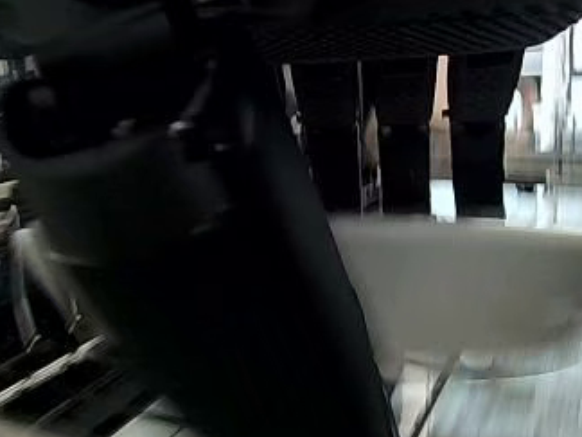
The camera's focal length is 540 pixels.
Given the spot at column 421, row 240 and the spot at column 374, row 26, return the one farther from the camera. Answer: the spot at column 421, row 240
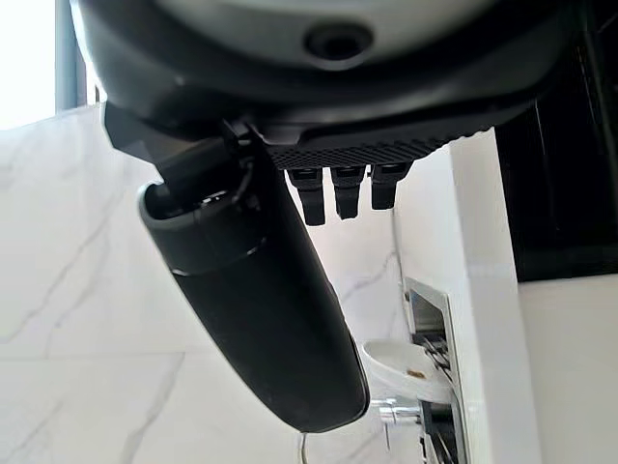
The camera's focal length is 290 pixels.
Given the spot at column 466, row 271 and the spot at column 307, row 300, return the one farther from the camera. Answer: the spot at column 466, row 271
